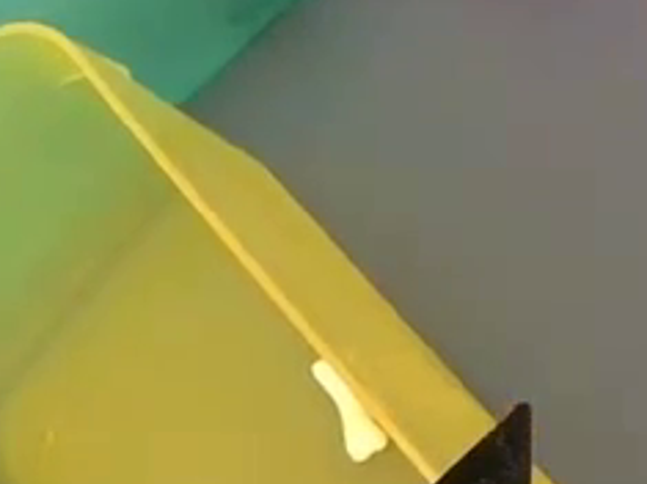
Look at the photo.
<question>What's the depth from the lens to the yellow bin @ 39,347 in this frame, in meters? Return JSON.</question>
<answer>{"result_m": 0.248}</answer>
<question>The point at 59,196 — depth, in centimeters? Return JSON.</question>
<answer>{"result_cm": 22.0}</answer>
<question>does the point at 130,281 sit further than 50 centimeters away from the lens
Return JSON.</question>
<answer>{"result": false}</answer>
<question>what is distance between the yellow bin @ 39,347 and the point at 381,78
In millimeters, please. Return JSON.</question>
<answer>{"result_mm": 113}</answer>
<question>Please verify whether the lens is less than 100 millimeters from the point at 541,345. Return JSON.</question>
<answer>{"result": false}</answer>
